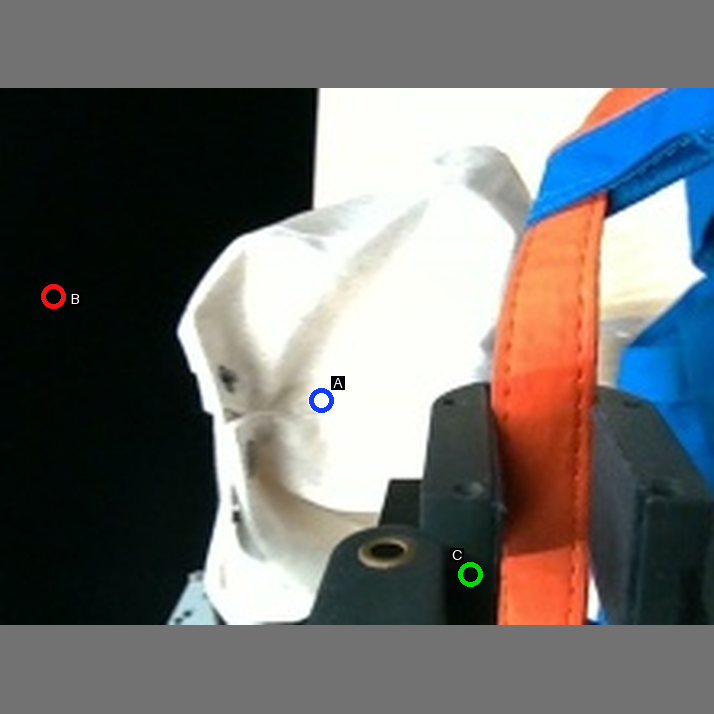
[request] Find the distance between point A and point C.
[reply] 6.5 in
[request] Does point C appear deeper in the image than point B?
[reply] no
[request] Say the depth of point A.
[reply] 9.4 in
